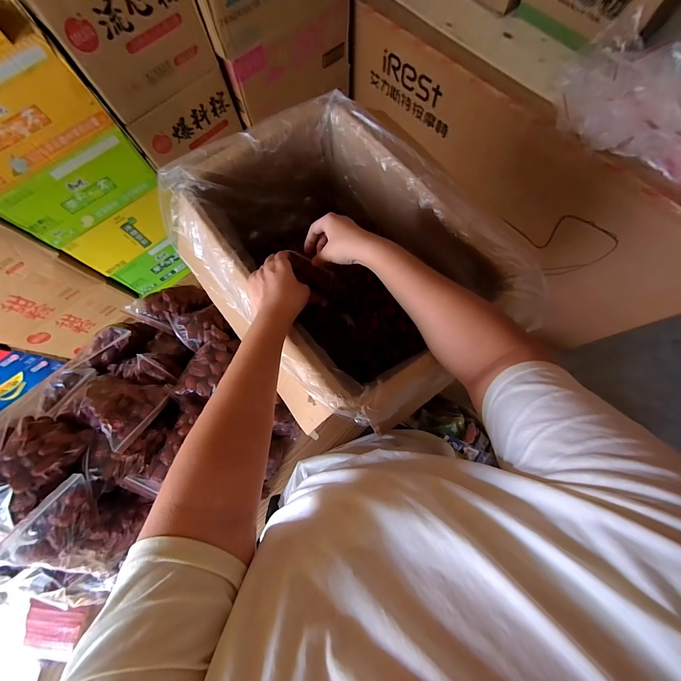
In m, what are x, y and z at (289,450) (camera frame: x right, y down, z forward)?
(-0.109, 0.232, 0.617)

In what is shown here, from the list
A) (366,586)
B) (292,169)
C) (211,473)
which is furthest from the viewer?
(292,169)

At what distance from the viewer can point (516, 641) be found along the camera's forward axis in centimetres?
14.2

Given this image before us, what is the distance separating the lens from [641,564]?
0.139 m

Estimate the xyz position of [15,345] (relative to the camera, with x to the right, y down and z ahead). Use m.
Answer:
(-1.195, 0.017, 1.072)

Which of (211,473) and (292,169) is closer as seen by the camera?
(211,473)

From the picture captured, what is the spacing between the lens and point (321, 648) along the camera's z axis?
164 millimetres

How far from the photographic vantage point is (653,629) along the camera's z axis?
0.121m

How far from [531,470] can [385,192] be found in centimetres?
48.3

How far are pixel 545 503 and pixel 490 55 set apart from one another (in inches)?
46.62

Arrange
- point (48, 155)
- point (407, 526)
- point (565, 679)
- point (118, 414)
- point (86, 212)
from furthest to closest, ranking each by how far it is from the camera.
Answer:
point (86, 212), point (48, 155), point (118, 414), point (407, 526), point (565, 679)

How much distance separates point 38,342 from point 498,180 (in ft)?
5.798

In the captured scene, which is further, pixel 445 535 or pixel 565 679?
pixel 445 535

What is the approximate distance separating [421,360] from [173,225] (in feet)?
1.481

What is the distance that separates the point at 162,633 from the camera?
0.177m

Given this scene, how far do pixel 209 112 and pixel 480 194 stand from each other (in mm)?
923

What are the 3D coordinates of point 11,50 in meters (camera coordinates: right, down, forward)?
(-0.647, -0.570, 0.573)

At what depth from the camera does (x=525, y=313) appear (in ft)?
1.364

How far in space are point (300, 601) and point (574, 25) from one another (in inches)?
52.28

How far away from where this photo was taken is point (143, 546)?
216 millimetres

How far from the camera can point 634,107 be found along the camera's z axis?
0.655 meters

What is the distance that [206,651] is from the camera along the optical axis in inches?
7.04

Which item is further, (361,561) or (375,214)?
(375,214)
